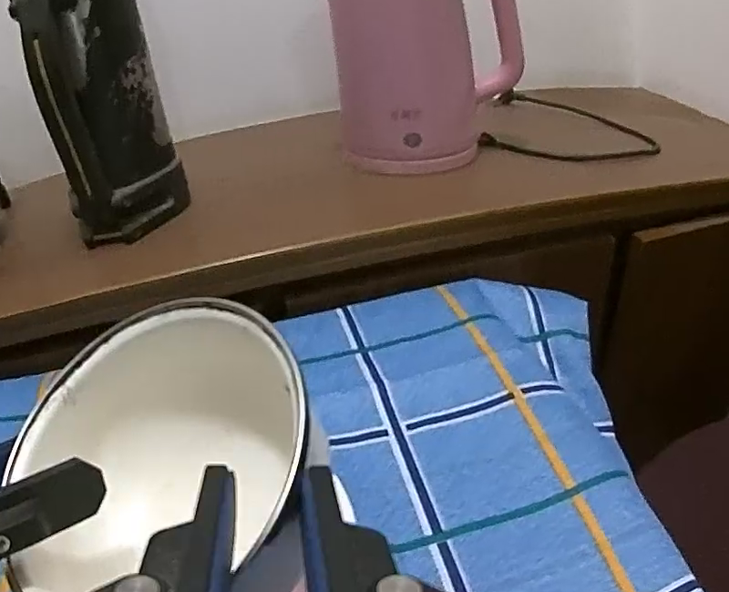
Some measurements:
Question: Which of the pink kettle at [414, 57] and the white bowl at [149, 449] is at the greater distance from the camera? Reply in plain English.
Answer: Between the white bowl at [149, 449] and the pink kettle at [414, 57], the one that lies farther from the camera is the pink kettle.

Question: Need depth of the wooden sideboard at [277, 230] from the camera. (in millimeters) Reply in plain English.
Answer: The estimated depth of the wooden sideboard at [277, 230] from the camera is 454 mm.

Question: Guess how far the black flask at [95, 76] is from the lens. (in millimeters) Reply in plain English.
Answer: The camera depth at the black flask at [95, 76] is 401 mm.

Question: Is the distance from the camera to pixel [285, 163] greater than the distance to pixel [10, 321]? Yes or no?
Answer: yes

Question: How far are the wooden sideboard at [277, 230] and pixel [285, 163] from each other? (in millimeters) Reply in plain English.
Answer: Measured in 3D, the distance from the wooden sideboard at [277, 230] to pixel [285, 163] is 174 mm.

